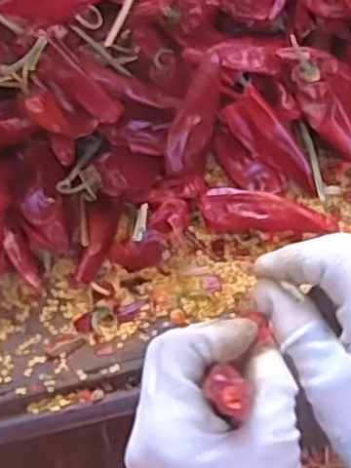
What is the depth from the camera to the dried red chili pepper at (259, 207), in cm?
43.5
